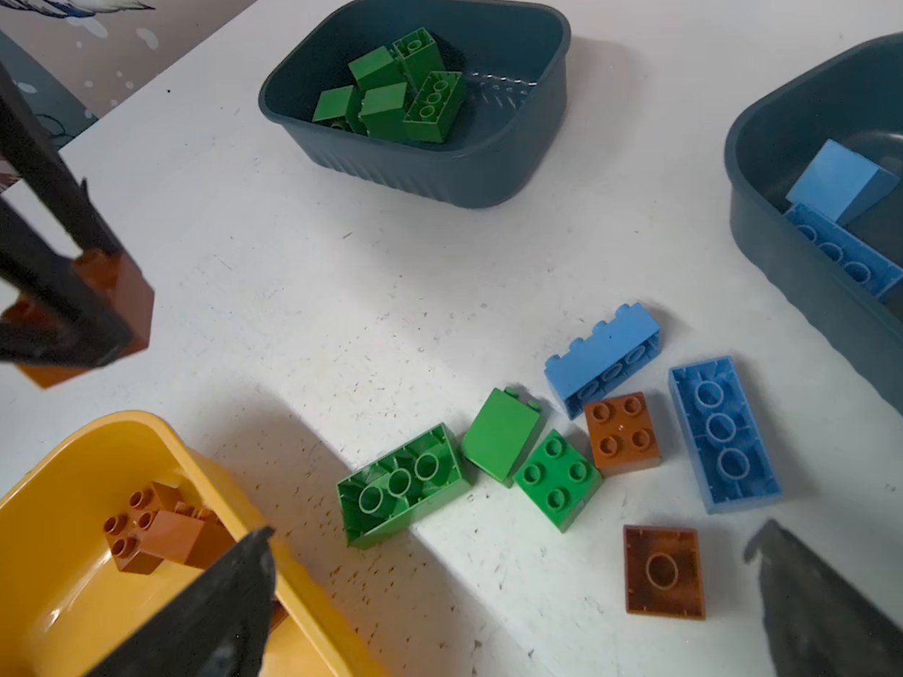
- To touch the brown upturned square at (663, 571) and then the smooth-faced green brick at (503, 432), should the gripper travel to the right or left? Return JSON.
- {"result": "left"}
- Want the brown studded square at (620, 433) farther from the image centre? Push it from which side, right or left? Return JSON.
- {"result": "left"}
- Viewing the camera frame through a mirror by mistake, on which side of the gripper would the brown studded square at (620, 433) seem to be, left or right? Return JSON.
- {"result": "left"}
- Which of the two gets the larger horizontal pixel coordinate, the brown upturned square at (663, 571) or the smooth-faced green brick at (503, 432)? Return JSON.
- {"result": "the brown upturned square"}
